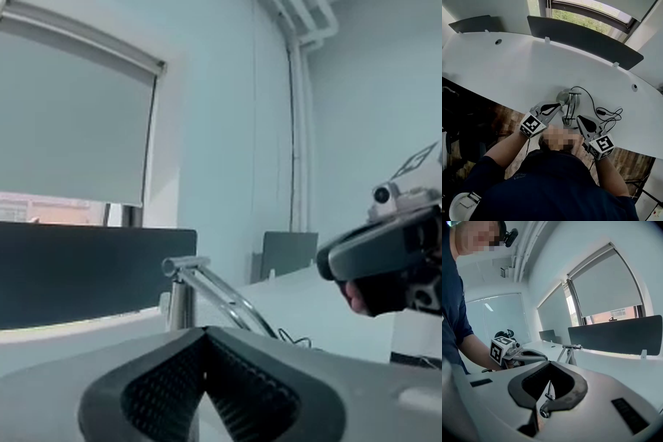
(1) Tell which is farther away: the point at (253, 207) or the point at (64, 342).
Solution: the point at (253, 207)
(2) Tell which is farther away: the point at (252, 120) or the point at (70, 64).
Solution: the point at (252, 120)
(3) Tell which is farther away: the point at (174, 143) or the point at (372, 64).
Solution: the point at (372, 64)
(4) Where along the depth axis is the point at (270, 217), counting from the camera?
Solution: ~135.1 cm
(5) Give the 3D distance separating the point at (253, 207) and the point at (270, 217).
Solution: ~22.4 cm
